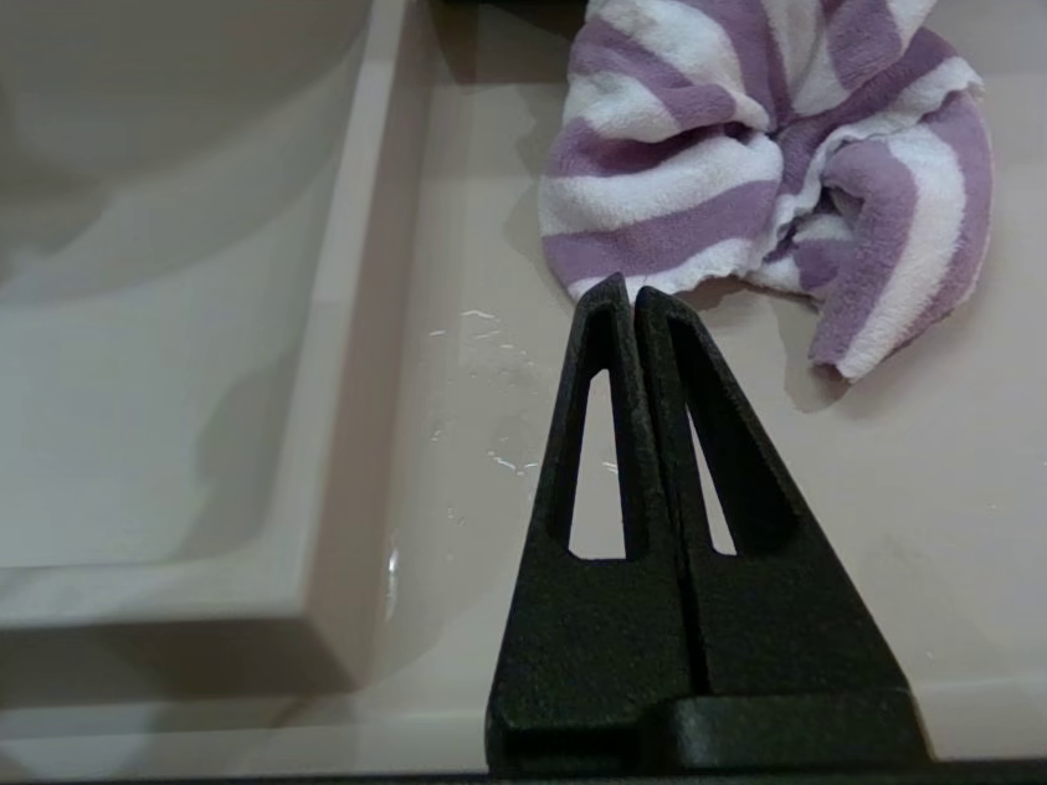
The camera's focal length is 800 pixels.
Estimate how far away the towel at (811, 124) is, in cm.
30.7
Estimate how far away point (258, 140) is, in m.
0.409
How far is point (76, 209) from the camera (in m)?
0.423
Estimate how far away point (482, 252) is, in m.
0.333
